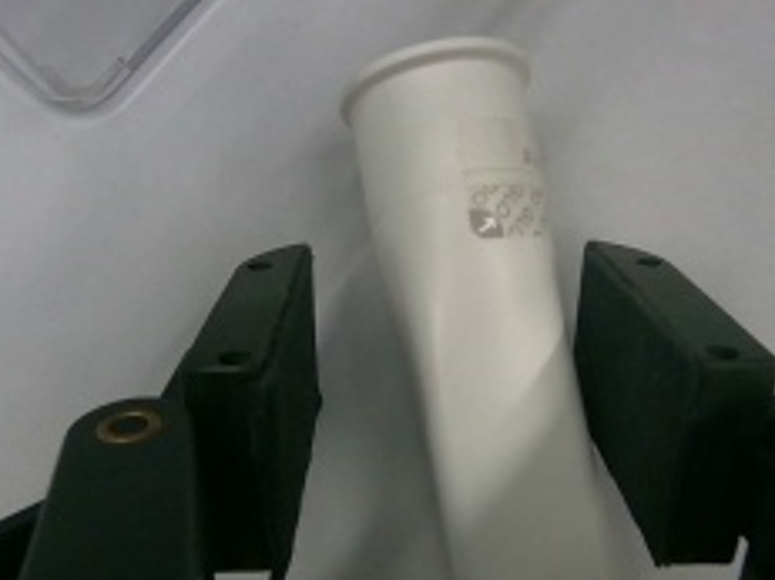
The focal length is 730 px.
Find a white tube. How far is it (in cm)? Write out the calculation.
Position in the image: (437, 115)
Edges: (422, 408), (574, 381)
Span in the image = sqrt((574 - 422)^2 + (408 - 381)^2) = 154 px
True span: about 1.9 cm
Depth = focal length * true span / span in the image = 730 * 1.9 / 154 = 9.0 cm
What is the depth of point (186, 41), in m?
0.12
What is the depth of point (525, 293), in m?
0.09
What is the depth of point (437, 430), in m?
0.09
